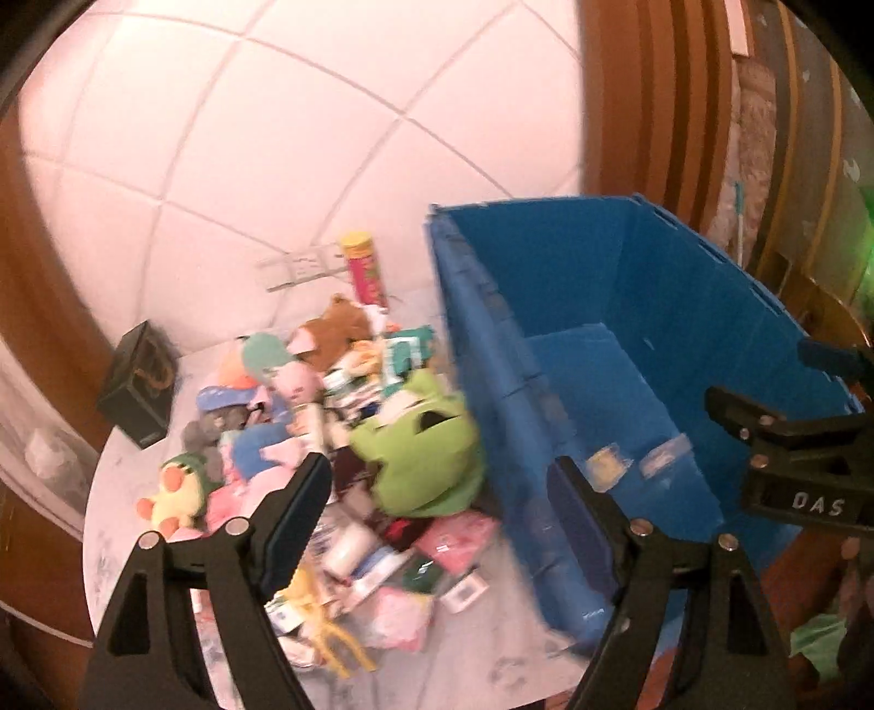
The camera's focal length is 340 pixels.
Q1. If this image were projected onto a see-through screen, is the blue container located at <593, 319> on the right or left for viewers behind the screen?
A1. left

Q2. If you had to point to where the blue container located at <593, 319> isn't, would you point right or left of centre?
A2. left

